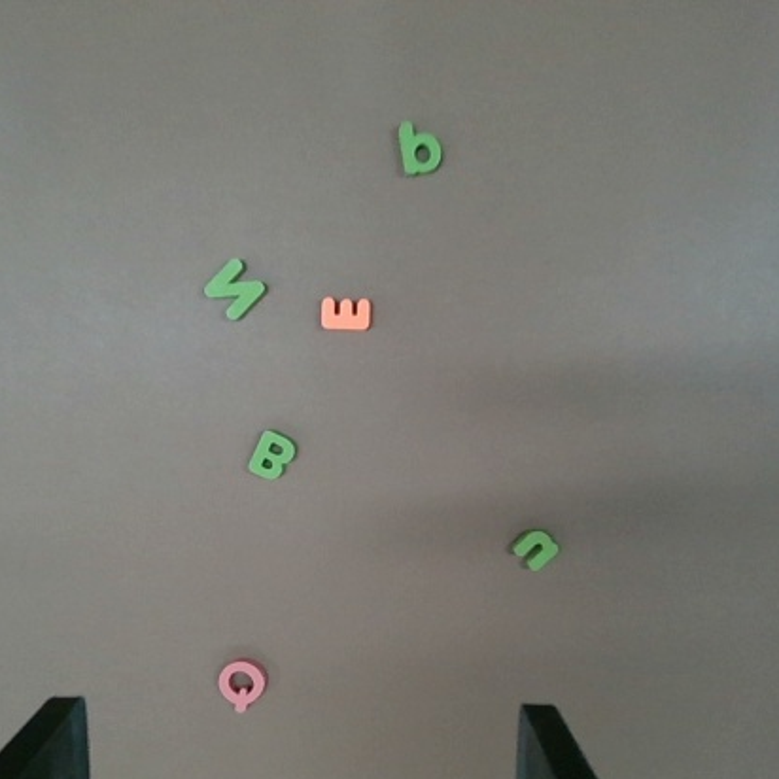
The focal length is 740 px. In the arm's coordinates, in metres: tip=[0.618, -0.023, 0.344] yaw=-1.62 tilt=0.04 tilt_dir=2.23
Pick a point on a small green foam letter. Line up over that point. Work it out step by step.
Small green foam letter: at (413, 142)
Spot straight below the gripper: (350, 495)
Offset right in the picture ≈ 0.045 m
Offset up in the picture ≈ 0.230 m
Picture right, in the arm's axes = (cos(yaw), sin(yaw)) = (cos(-1.62), sin(-1.62)) = (-0.049, -0.999)
Picture up, in the arm's axes = (-sin(yaw), cos(yaw)) = (0.999, -0.049)
Move = offset right × picture right + offset up × picture up = 0.045 × (-0.049, -0.999) + 0.230 × (0.999, -0.049) = (0.228, -0.056) m
Target = tip + move = (0.618, -0.023) + (0.228, -0.056) = (0.846, -0.079) m
Length of the move = √(0.228² + (-0.056)²) = 0.235 m
Lined up before the move (within 0.02 m)? 0.235 ≥ 0.02, so no
